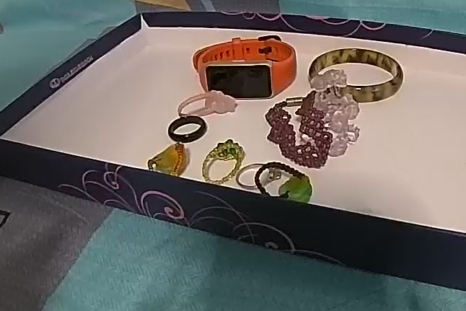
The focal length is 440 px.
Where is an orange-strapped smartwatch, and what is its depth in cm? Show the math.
Position in the image: (257, 67)
Edge pixels: (198, 72), (295, 64)
Apparent size = √((295 - 198)² + (72 - 64)²) = 97 px
Actual size ≈ 6.2 cm
Depth = focal length · actual size / apparent size = 440 · 6.2 / 97 = 28.1 cm
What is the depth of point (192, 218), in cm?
19.0
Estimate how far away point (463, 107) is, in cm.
25.4
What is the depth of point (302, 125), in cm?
22.7
